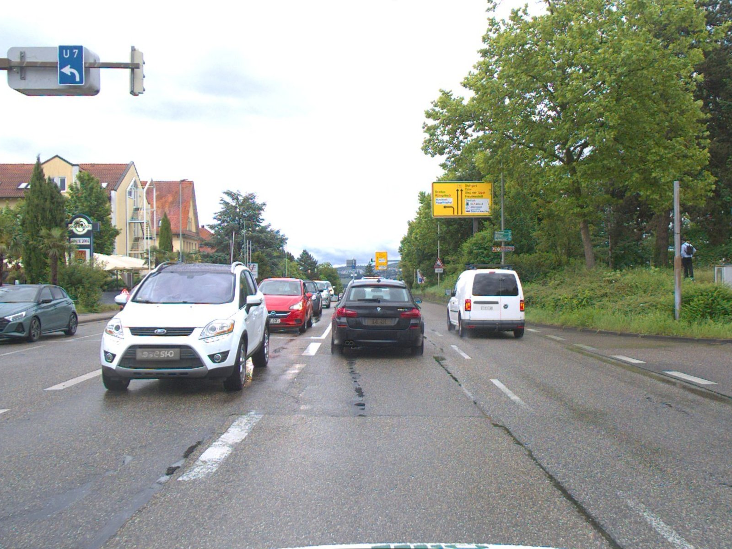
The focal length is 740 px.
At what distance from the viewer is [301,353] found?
14.5m

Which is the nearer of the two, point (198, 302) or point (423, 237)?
point (198, 302)

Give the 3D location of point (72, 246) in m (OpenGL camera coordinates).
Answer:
(-13.74, 1.24, -35.07)

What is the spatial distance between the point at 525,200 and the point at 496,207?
1.56 metres

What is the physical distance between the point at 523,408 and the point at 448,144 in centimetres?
2448

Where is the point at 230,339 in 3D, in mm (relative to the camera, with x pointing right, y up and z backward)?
(-1760, -805, -9680)

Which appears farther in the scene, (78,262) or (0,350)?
(78,262)

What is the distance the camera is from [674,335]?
20057 mm

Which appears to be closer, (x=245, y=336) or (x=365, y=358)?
(x=245, y=336)

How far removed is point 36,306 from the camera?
758 inches

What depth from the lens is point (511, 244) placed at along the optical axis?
1479 inches

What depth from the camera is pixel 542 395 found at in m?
9.60

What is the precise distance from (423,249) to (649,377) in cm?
6483

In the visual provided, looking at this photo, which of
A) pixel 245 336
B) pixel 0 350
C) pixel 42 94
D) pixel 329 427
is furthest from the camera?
pixel 0 350

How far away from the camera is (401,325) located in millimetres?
13526

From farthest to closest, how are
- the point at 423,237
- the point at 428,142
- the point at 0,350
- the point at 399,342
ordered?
1. the point at 423,237
2. the point at 428,142
3. the point at 0,350
4. the point at 399,342

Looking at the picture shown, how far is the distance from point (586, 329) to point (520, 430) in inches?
632

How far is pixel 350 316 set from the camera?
13.6 m

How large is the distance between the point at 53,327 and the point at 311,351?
27.9 ft

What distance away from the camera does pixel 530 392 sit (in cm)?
985

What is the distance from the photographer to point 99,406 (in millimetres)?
8814

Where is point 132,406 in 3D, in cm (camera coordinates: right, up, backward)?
(-272, -147, -874)

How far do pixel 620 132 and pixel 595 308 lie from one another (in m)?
9.40
